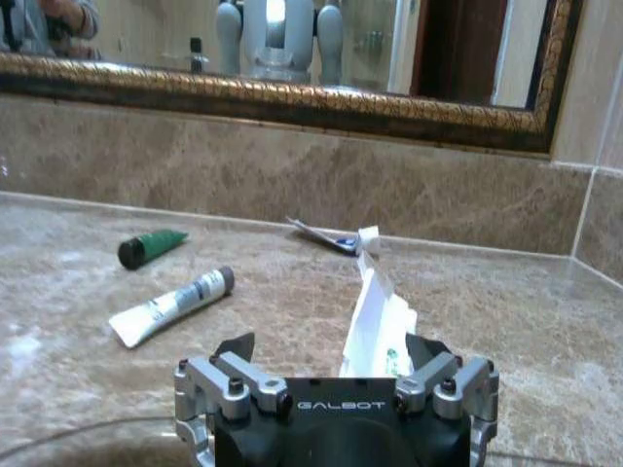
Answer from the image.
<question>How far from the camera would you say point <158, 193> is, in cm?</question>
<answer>55.1 cm, roughly.</answer>
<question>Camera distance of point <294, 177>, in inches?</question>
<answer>Somewhere near 21.3 in.</answer>
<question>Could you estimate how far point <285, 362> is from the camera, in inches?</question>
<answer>10.3 in from the camera.</answer>
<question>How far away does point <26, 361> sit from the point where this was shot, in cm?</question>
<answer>23.4 cm or so.</answer>
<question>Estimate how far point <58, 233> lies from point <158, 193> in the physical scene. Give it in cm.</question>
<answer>~15.2 cm</answer>
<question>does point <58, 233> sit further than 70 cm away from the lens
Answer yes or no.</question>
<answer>no</answer>
